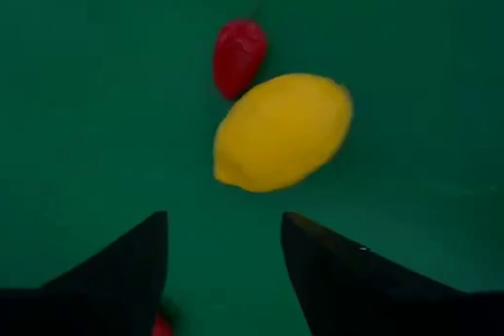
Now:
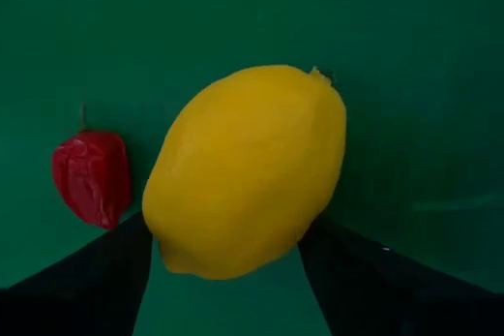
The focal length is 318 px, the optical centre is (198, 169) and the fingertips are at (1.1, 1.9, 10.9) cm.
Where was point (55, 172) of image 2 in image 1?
[220, 37]
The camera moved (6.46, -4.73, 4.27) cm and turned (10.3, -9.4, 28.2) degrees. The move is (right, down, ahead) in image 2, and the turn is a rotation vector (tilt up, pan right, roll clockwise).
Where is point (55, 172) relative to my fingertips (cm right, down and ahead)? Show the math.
Same point in image 1: (220, 37)
Lens distortion: small
Without the rotation = (220, 37) rotated by (-10.3, 9.4, -28.2) degrees = (219, 90)
Shift in x = 219 - 55 = 164 px
Pixels from centre = 219 - 198 = 21 px
Depth = (focal length * move right - pixels from centre * move ahead) / shift = (318 * 6.46 - 21 * 4.27) / 164 = (2054.28 - 89.67) / 164 = 1964.61 / 164 = 12.0 cm
Right of the camera = (x - centre x) * depth / focal length = (55 - 198) * 12.0 / 318 = -5.4 cm
Down from the camera = (y - centre y) * depth / focal length = (172 - 169) * 12.0 / 318 = 0.1 cm
From the fingertips = (right, down, depth) - fingertips = (-5.4, 0.1, 12.0) - (1.1, 1.9, 10.9) = (-6.5, -1.8, 1.1) cm
Would closing now pinch that exact spot? no
